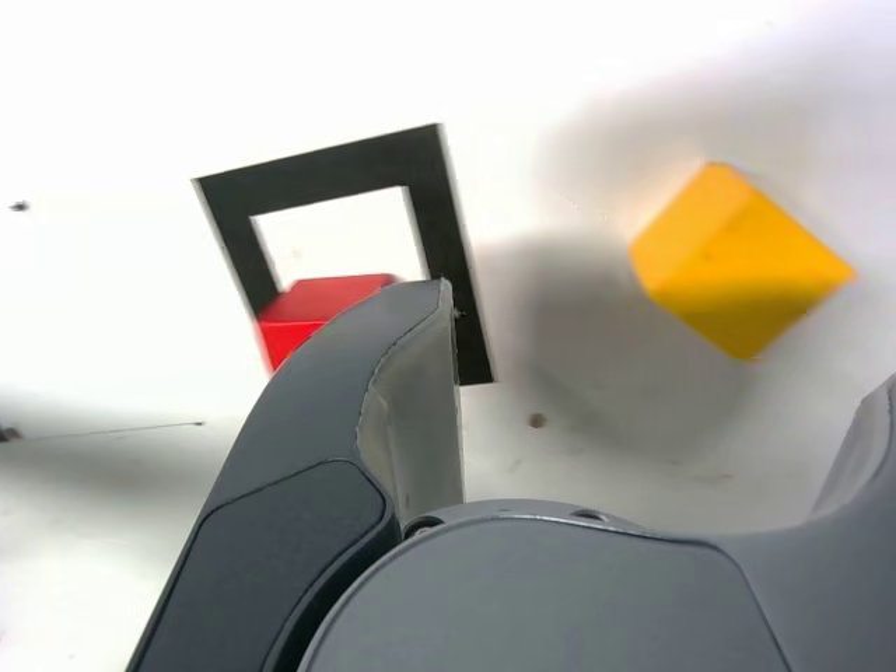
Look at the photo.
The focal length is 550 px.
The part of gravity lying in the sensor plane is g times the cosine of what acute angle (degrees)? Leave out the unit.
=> 60
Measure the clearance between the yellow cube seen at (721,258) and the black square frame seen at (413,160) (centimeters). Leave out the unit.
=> 5.8
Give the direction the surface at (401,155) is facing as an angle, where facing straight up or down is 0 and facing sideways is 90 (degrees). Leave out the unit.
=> 1
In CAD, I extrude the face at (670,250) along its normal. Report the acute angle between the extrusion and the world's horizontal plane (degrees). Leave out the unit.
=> 0
